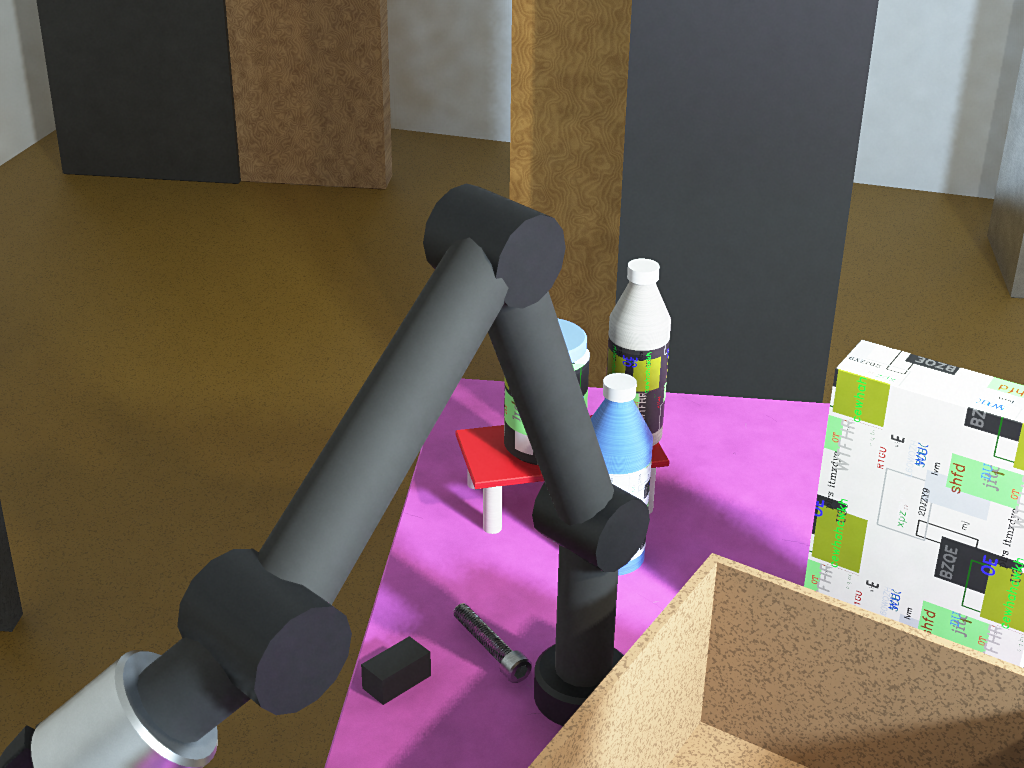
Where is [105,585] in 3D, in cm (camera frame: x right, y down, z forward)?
(-72.2, 35.8, 262.9)

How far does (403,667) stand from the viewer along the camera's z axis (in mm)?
1255

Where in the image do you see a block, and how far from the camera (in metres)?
(396, 670), 1.252 metres

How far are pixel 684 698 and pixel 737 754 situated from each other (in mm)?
73

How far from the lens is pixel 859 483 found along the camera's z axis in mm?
1171

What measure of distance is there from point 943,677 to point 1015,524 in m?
0.129

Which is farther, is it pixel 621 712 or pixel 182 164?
pixel 182 164

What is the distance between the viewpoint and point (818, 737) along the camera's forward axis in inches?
46.23

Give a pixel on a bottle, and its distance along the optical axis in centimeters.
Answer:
[642, 341], 142.1 centimeters

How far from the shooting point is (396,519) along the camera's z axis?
9.223ft

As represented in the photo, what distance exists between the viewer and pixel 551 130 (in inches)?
98.72

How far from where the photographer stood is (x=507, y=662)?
1271 mm

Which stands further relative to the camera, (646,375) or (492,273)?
(646,375)

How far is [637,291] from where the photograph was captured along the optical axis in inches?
55.63

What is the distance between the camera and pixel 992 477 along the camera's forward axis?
3.623 feet

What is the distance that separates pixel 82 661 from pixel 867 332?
1.940 meters

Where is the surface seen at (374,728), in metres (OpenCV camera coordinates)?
(-0.114, 0.286, 1.230)

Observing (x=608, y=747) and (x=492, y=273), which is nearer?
(x=492, y=273)

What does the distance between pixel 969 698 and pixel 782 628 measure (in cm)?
14.7
